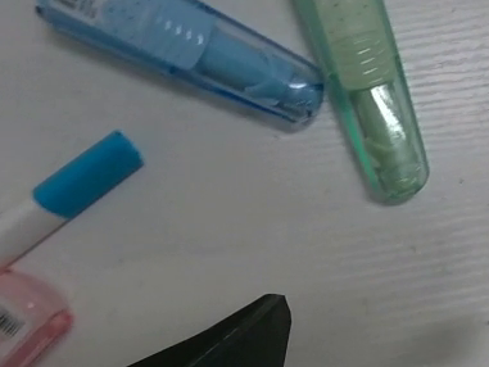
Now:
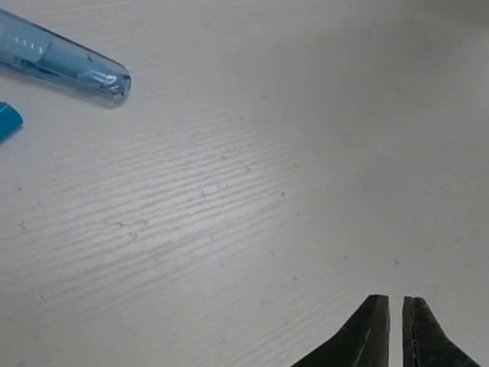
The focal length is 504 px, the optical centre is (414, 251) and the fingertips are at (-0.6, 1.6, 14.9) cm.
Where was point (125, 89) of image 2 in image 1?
[312, 105]
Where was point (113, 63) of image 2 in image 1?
[300, 63]
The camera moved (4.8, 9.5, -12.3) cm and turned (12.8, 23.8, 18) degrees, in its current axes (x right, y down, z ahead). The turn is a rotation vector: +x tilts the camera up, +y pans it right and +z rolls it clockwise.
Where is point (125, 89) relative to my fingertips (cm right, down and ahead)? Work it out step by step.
Same point in image 1: (312, 105)
Lens distortion: small
Without the rotation = (312, 105) rotated by (-12.8, -23.8, -18) degrees = (37, 285)
Shift in y = 285 - 89 = 196 px
Pixels from centre = 285 - 251 = 34 px
Depth = (focal length * move down - pixels from centre * move ahead) / shift = (504 * 9.5 - 34 * (-12.3)) / 196 = (4788 - (-418.2)) / 196 = 5206.2 / 196 = 26.6 cm
Right of the camera ~ -15.5 cm
Down from the camera ~ -8.7 cm
From the fingertips = (right, down, depth) - fingertips = (-15.5, -8.7, 26.6) - (-0.6, 1.6, 14.9) = (-14.9, -10.3, 11.7) cm
Between the fingers? no
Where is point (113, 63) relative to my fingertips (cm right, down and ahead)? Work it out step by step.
Same point in image 1: (300, 63)
Lens distortion: small
Without the rotation = (300, 63) rotated by (-12.8, -23.8, -18) degrees = (9, 243)
Shift in y = 243 - 63 = 180 px
Pixels from centre = 243 - 251 = -8 px
Depth = (focal length * move down - pixels from centre * move ahead) / shift = (504 * 9.5 - (-8) * (-12.3)) / 180 = (4788 - 98.4) / 180 = 4689.6 / 180 = 26.1 cm
Right of the camera ~ -15.8 cm
Down from the camera ~ -9.9 cm
From the fingertips = (right, down, depth) - fingertips = (-15.8, -9.9, 26.1) - (-0.6, 1.6, 14.9) = (-15.2, -11.5, 11.2) cm
Between the fingers? no
